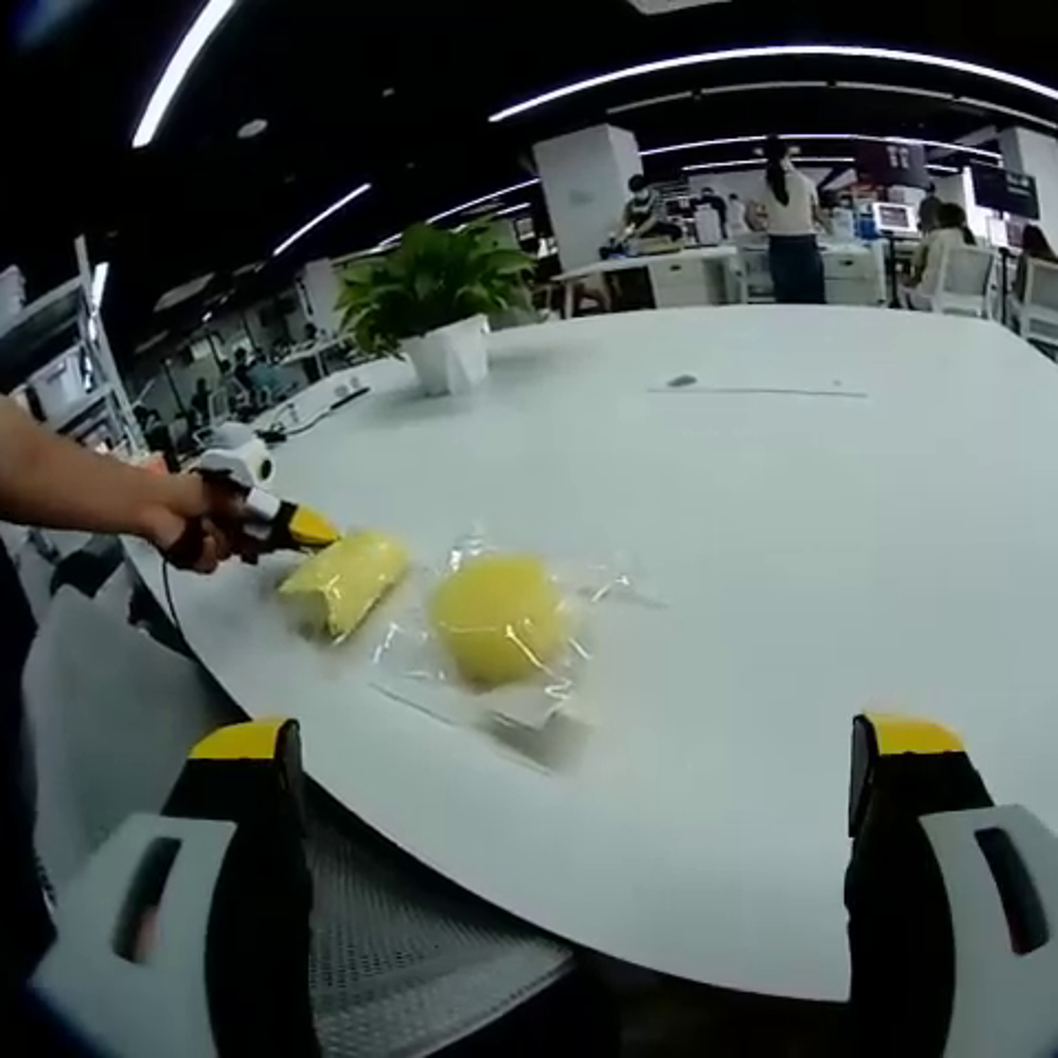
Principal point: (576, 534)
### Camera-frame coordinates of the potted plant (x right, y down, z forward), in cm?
(-27.0, -37.5, 70.7)

